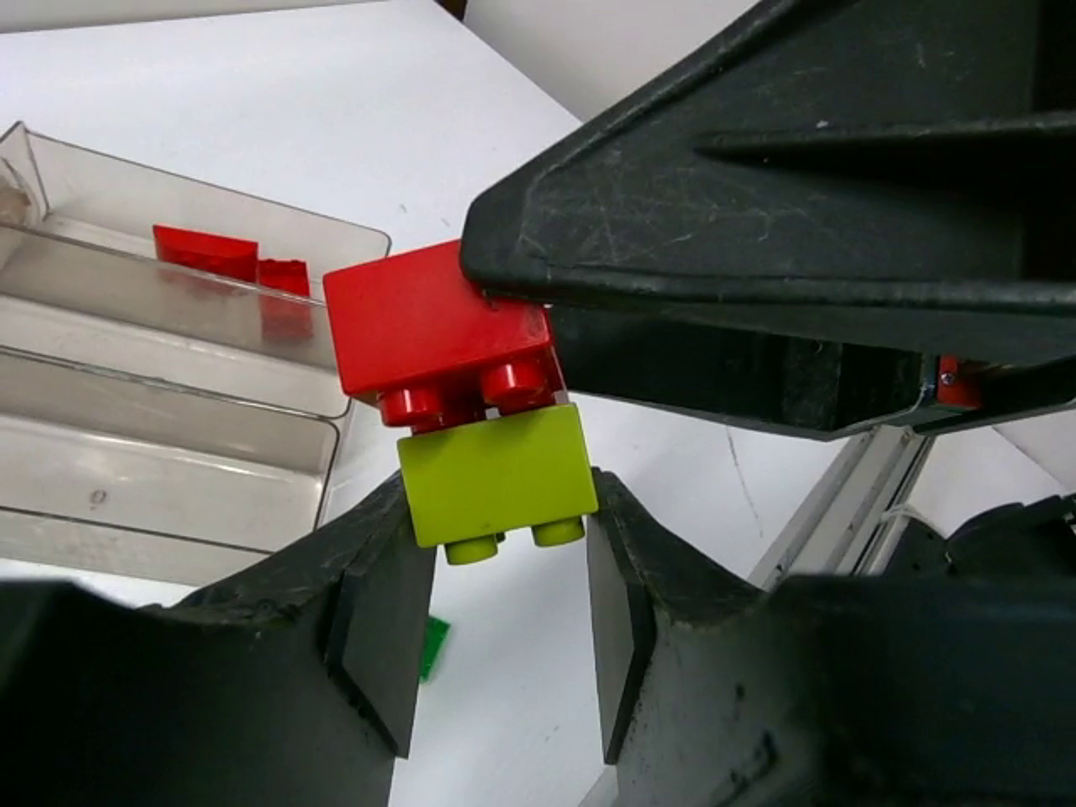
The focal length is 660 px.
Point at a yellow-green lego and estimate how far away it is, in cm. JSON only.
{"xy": [479, 479], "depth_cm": 11.3}
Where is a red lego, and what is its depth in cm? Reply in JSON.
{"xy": [443, 352], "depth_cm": 9.6}
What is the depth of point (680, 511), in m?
0.47
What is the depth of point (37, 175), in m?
0.41
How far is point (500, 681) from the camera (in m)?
0.36
